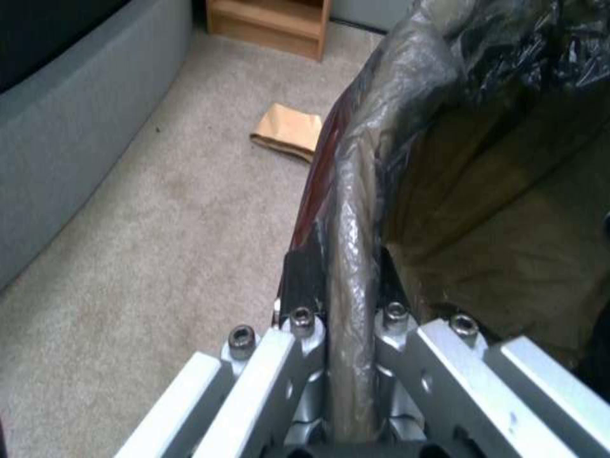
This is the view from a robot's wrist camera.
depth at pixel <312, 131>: 75.3 cm
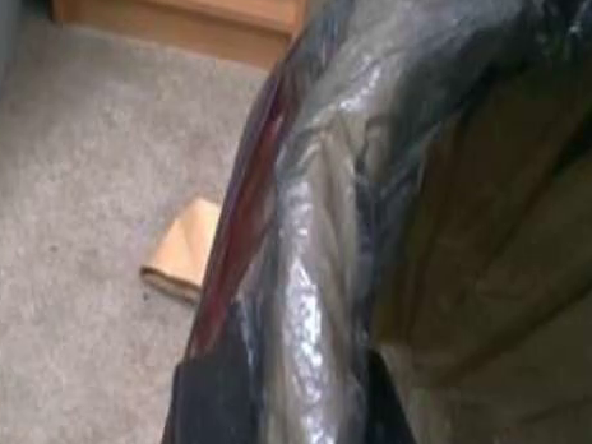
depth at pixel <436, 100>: 13.7 cm
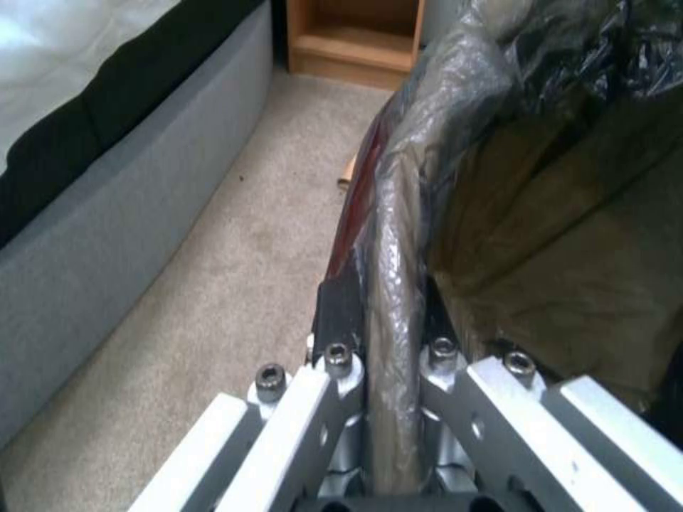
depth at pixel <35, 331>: 44.2 cm
